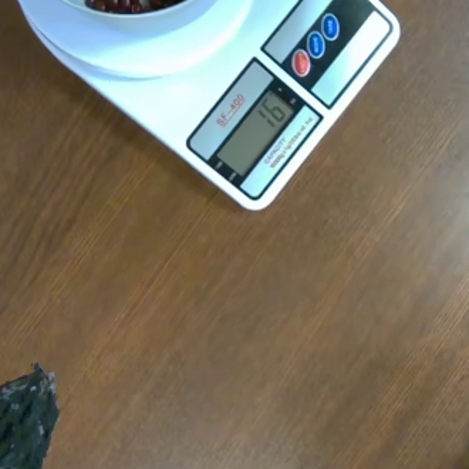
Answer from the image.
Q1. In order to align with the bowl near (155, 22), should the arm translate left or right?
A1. Left.

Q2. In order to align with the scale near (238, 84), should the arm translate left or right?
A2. Left.

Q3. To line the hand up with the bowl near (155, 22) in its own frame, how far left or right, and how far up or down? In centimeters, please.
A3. 6 cm to the left and 7 cm up.

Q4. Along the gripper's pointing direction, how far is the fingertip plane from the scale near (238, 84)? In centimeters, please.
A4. Approx. 22 cm.

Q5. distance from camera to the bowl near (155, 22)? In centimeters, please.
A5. Approx. 23 cm.

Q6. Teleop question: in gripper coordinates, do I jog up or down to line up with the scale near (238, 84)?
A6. Up.

